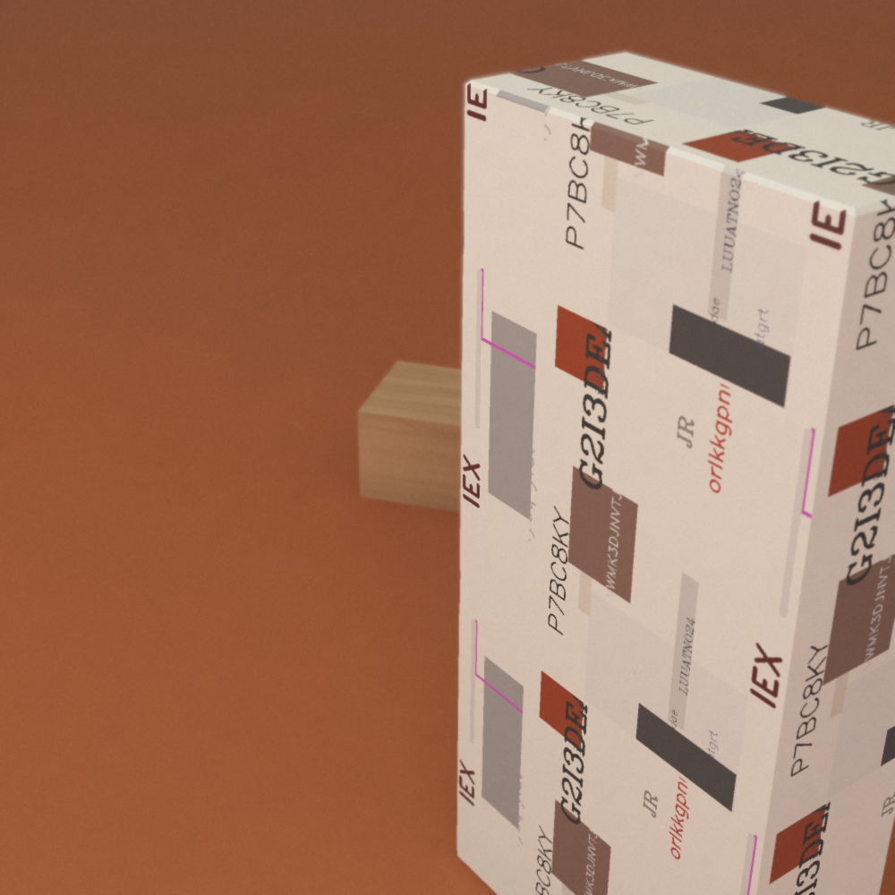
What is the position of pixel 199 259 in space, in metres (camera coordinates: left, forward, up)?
(0.120, 0.693, 0.091)

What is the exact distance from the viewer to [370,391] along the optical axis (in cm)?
56.7

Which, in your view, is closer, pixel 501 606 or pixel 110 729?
pixel 501 606

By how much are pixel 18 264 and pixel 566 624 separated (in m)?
0.484

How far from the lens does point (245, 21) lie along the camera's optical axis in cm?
117.2

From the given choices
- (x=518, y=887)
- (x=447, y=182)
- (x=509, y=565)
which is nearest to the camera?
(x=509, y=565)

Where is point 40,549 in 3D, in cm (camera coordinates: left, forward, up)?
(13.1, 46.3, -3.3)

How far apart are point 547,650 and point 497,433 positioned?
4.5cm

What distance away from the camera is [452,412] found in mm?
479

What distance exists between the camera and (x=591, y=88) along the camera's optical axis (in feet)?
0.823

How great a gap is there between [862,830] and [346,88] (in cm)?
79.5

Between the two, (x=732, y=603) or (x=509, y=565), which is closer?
(x=732, y=603)

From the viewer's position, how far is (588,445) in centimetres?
25.6

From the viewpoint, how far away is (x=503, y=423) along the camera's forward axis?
276mm

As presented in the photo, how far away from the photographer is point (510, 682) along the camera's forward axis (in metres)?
0.301

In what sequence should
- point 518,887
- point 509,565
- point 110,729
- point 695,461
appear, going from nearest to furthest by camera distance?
point 695,461 → point 509,565 → point 518,887 → point 110,729

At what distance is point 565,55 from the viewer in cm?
107.0

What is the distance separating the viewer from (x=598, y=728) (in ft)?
0.916

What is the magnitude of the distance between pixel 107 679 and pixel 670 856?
192mm

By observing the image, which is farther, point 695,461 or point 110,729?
point 110,729

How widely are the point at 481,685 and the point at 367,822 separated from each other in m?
0.065

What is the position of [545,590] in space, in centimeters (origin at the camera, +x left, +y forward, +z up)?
(-1.9, 28.0, -2.8)
